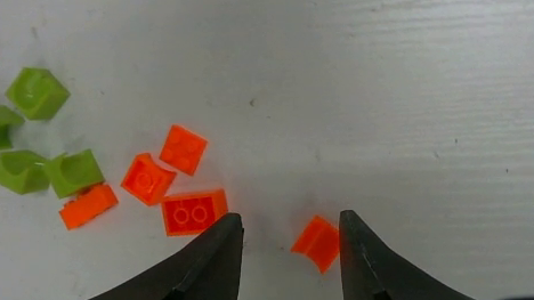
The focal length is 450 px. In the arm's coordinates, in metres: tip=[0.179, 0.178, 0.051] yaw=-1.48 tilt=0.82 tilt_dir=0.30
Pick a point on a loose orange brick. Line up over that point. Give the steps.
Loose orange brick: pixel (315, 242)
Where the gripper would land: (310, 205)
Gap right in the picture ≈ 0.003 m
Gap up in the picture ≈ -0.014 m
Picture right, in the arm's axes = (cos(yaw), sin(yaw)) = (cos(-1.48), sin(-1.48)) = (0.091, -0.996)
Picture up, in the arm's axes = (-sin(yaw), cos(yaw)) = (0.996, 0.091)
Move = gap right × picture right + gap up × picture up = 0.003 × (0.091, -0.996) + (-0.014) × (0.996, 0.091) = (-0.014, -0.004) m
Goal = tip + move = (0.179, 0.178) + (-0.014, -0.004) = (0.165, 0.174) m
Distance to move = √((-0.014)² + (-0.004)²) = 0.015 m
Lined up before the move (within 0.02 m)? 0.015 < 0.02, so yes
